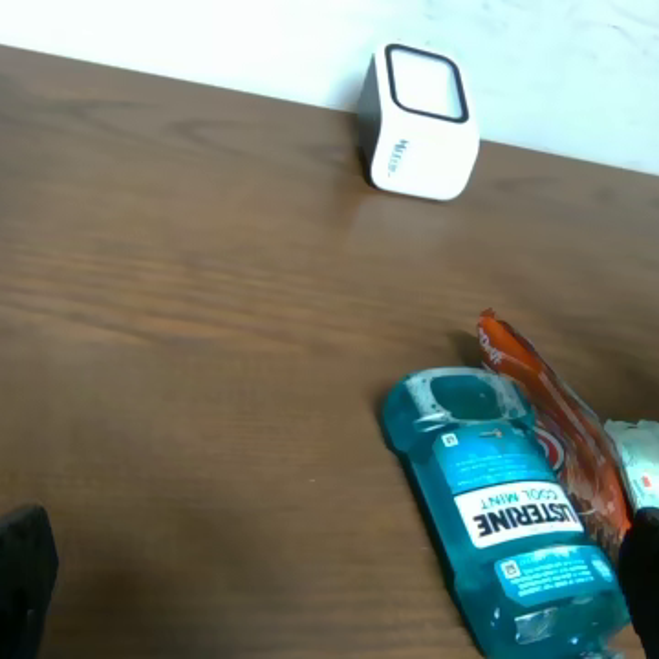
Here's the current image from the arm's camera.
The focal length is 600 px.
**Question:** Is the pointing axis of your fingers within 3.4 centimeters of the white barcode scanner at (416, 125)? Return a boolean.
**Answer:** false

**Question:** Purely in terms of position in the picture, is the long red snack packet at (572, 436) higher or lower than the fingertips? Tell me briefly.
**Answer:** The long red snack packet at (572, 436) is higher in the picture.

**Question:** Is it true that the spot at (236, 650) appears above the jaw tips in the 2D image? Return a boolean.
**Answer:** False.

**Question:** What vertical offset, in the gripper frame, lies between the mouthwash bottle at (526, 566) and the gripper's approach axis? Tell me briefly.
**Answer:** Go 11.4 centimeters down.

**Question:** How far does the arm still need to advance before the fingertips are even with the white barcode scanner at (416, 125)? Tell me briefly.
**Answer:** Looks like 41.1 centimeters.

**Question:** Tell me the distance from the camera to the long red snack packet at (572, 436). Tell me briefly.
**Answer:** It's 29.9 centimeters away.

